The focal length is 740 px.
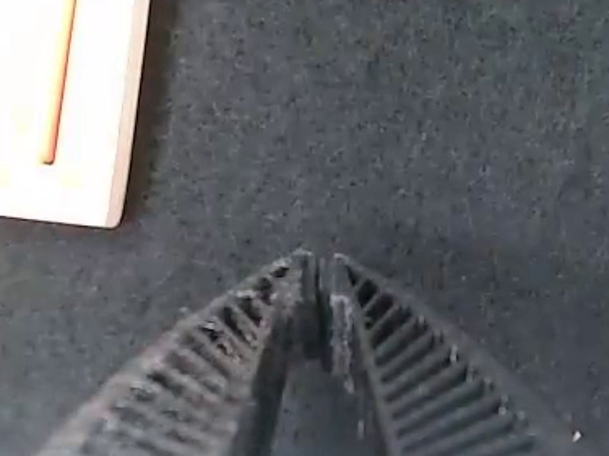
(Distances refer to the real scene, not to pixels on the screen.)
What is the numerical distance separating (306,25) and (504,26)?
3.8 centimetres

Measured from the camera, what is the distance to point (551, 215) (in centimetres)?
14.1

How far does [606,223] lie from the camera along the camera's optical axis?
0.460ft

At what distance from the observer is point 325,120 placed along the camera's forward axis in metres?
0.14

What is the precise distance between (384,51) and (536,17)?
31 mm

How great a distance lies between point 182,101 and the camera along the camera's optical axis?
14.1 cm

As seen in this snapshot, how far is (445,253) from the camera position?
142mm

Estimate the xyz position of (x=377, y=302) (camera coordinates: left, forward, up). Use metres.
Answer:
(-0.012, 0.121, -0.012)

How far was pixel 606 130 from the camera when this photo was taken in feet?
0.46

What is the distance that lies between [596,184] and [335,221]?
52mm

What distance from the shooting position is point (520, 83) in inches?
5.51

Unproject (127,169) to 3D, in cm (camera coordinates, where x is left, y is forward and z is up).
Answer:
(3.4, 14.6, 1.1)

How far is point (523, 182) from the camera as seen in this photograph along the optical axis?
141 millimetres

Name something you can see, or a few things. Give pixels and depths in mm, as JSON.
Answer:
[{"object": "tray", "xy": [122, 41], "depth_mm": 138}]

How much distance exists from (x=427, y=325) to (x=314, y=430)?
1.74 inches
